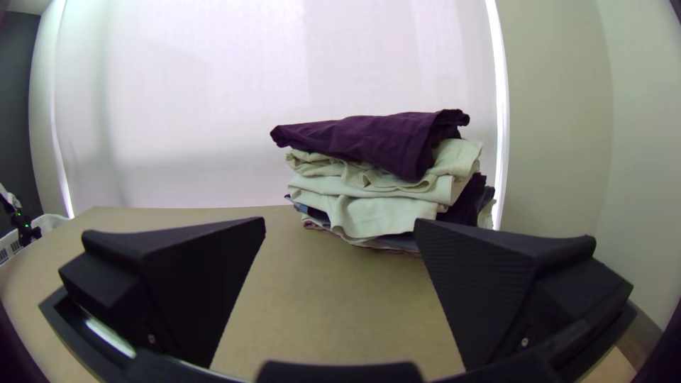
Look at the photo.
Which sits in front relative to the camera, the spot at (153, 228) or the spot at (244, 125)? the spot at (153, 228)
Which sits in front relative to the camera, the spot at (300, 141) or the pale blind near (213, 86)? the spot at (300, 141)
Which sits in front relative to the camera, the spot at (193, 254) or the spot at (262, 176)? the spot at (193, 254)
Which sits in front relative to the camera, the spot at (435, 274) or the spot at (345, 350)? the spot at (435, 274)
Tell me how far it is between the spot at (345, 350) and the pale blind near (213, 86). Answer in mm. about 677 mm
